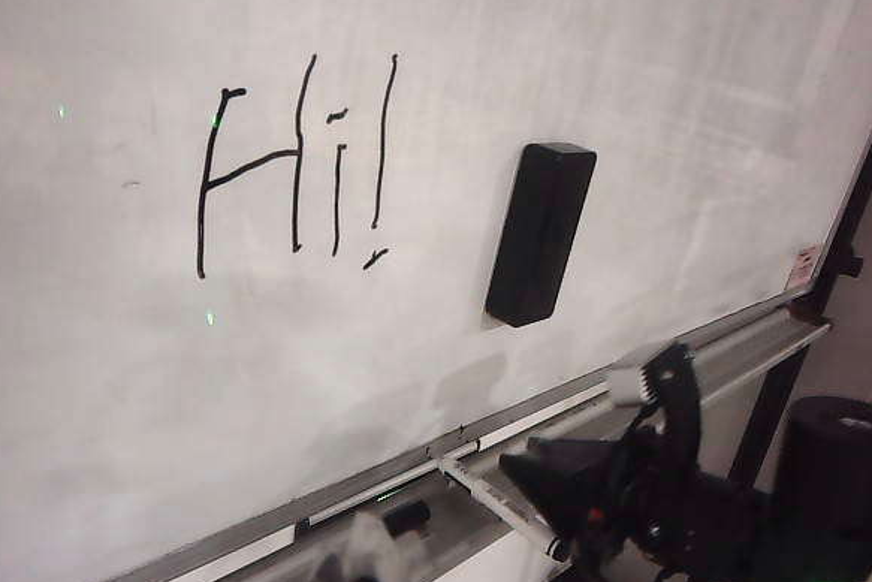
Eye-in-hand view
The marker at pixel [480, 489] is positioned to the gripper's right.
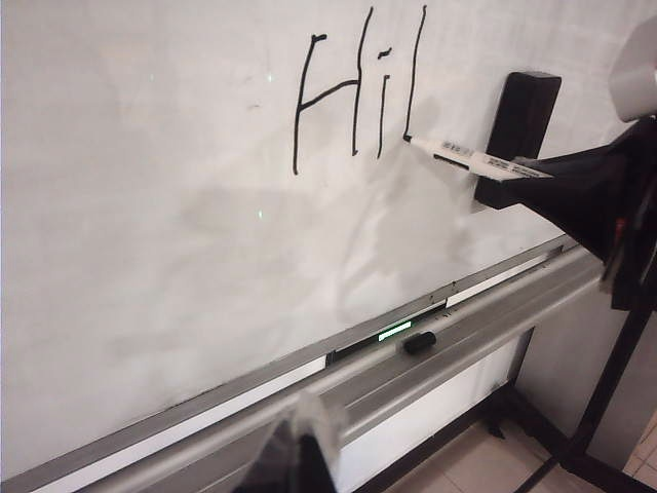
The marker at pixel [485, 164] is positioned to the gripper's right.
